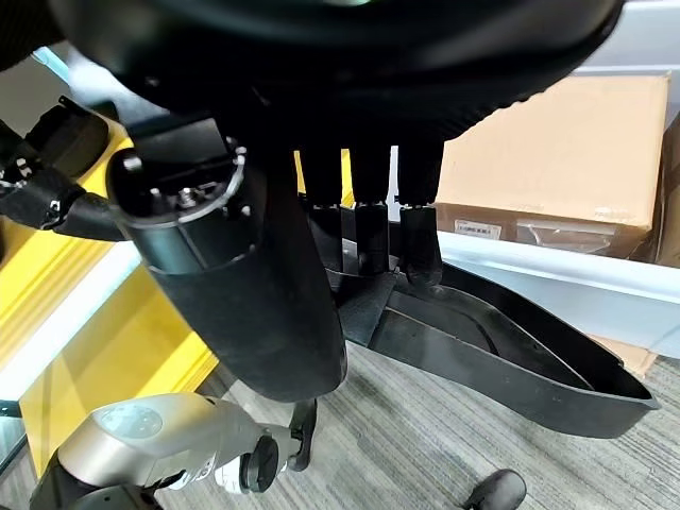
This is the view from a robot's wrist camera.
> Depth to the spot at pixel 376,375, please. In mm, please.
814
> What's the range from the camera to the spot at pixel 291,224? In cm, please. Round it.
7
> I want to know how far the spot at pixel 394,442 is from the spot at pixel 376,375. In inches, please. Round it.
6
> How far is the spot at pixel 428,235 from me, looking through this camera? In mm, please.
129
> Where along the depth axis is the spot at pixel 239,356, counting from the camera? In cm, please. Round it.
8
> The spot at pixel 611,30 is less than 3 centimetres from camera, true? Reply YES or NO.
NO.
